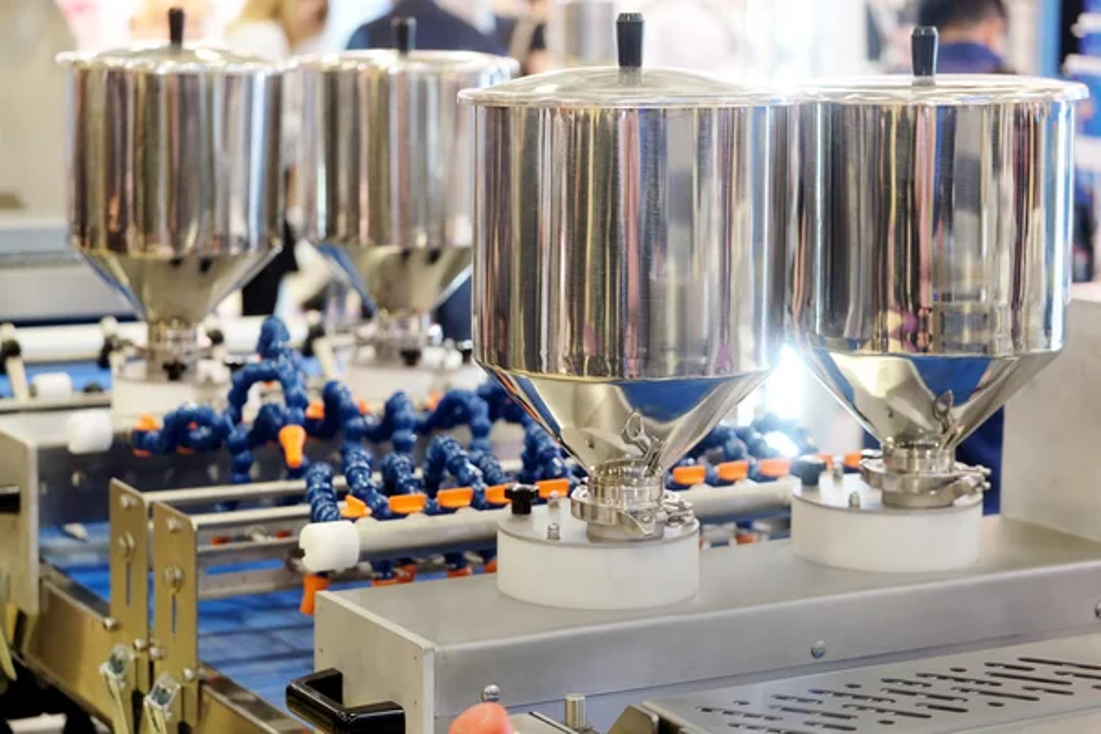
Q1. camera distance: the spot at pixel (138, 584) less than the silver cylinder at pixel (931, 248)?
A1. Nope.

Q2. Which is at less depth: the spot at pixel (164, 611) or the metal hopper lid at pixel (624, 83)?
A2. The metal hopper lid at pixel (624, 83).

Q3. the depth at the tapered funnel at pixel (630, 257)?
A3. 2.71 meters.

Q4. Depth to the conical hopper bottom at pixel (626, 413), please.
A4. 2.78 meters.

Q5. Depth reading at the spot at pixel (808, 566)?
A5. 2.98 meters.

Q6. What's the depth of the spot at pixel (975, 222) in this frame?
A6. 2.85 meters.

Q7. Find the distance between the conical hopper bottom at pixel (626, 413) and the metal hopper lid at pixel (624, 83).
A7. 0.31 meters.

